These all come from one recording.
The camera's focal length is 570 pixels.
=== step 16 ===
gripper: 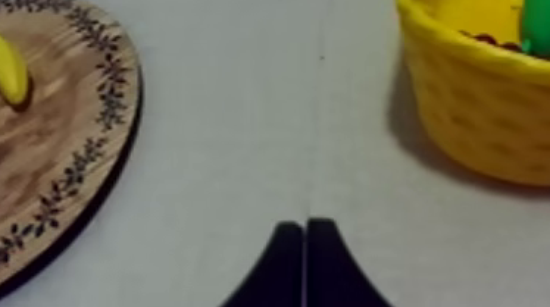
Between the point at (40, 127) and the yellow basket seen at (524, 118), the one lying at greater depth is the point at (40, 127).
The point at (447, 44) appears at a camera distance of 243 millimetres.
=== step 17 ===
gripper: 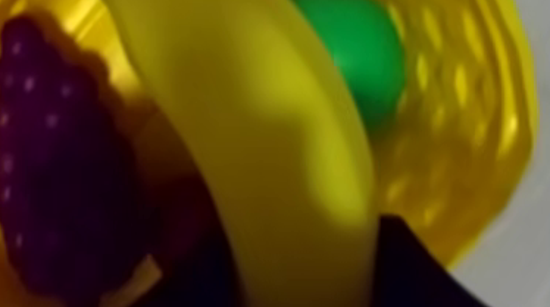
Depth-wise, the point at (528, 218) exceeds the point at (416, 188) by 88 millimetres.
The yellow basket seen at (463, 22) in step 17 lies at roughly 175 millimetres from the camera.
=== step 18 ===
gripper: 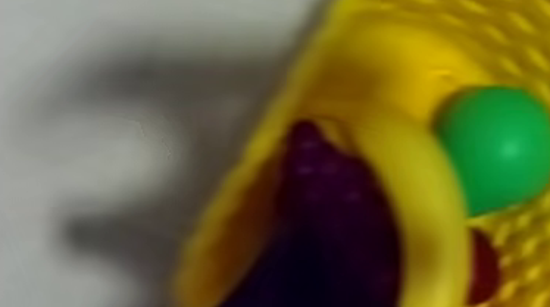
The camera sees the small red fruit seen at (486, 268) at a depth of 266 millimetres.
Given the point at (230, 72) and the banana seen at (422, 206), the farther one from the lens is the point at (230, 72).
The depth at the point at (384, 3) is 268 millimetres.
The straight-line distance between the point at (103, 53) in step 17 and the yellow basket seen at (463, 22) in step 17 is 122 millimetres.
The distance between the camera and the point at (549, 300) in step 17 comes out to 317 millimetres.
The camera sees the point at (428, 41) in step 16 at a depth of 253 millimetres.
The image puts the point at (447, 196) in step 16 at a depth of 307 millimetres.
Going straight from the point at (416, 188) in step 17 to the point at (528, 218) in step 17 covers 127 millimetres.
